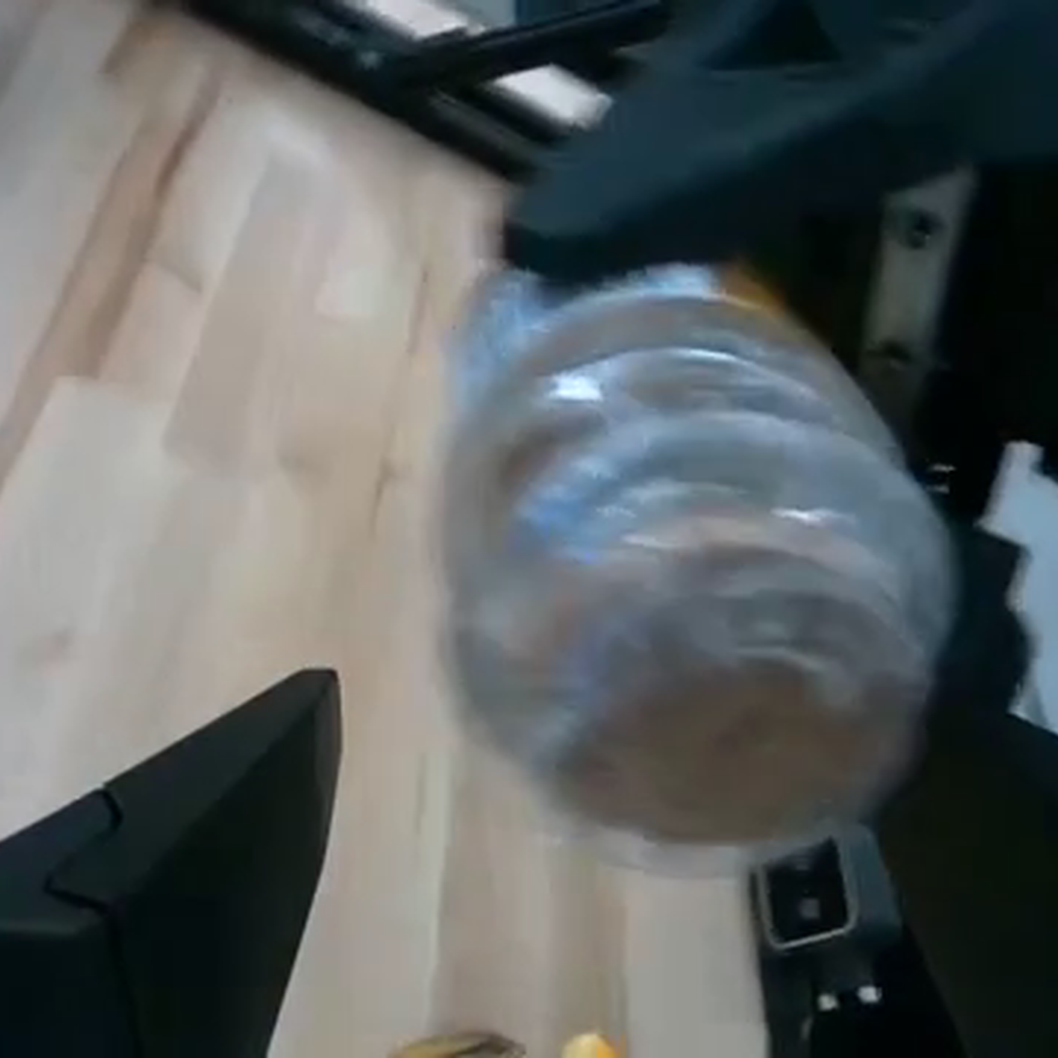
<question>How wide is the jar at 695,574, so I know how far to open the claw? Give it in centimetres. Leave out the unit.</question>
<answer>4</answer>
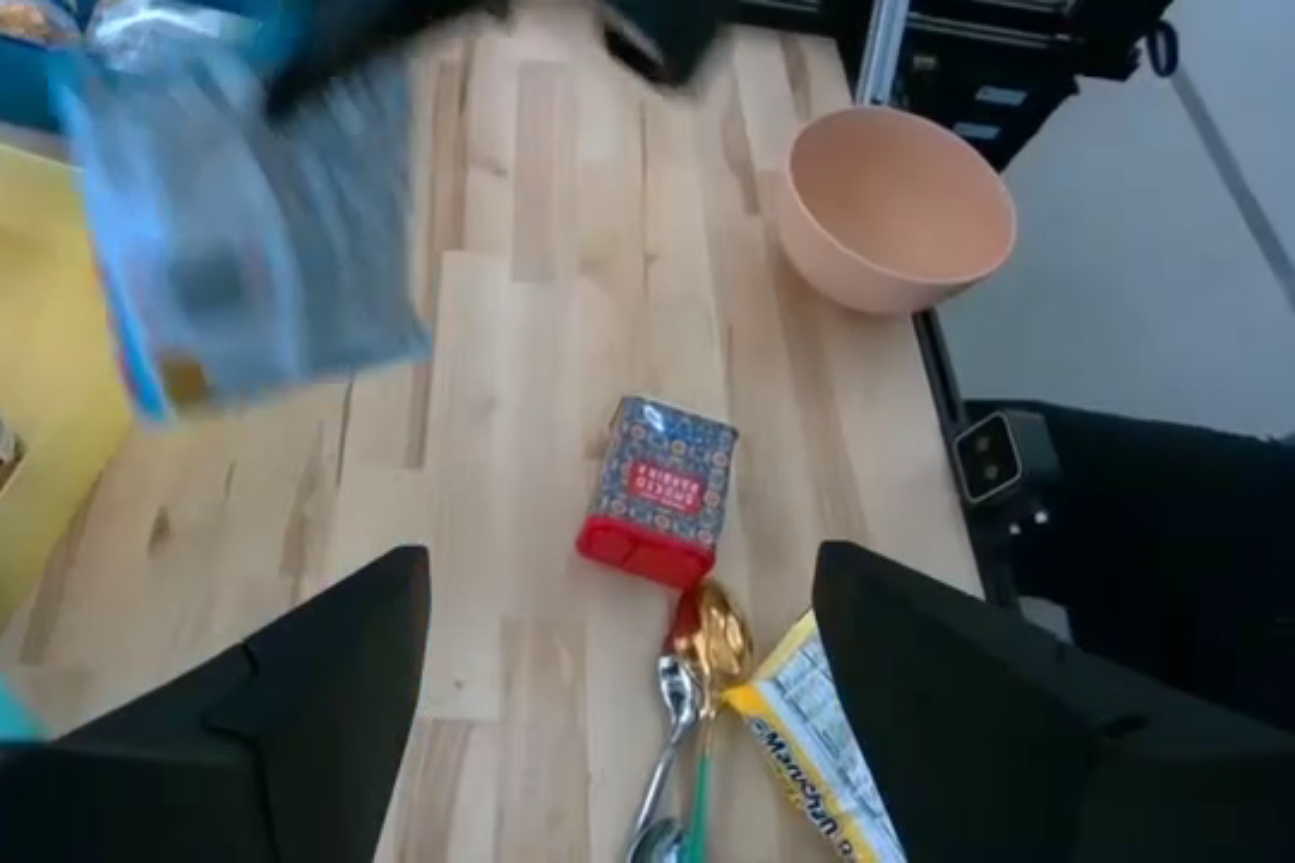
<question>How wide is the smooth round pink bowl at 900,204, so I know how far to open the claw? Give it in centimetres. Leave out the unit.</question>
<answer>15</answer>
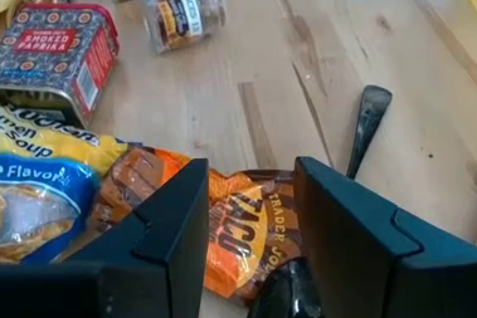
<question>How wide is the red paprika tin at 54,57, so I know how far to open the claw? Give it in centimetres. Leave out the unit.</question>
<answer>7</answer>
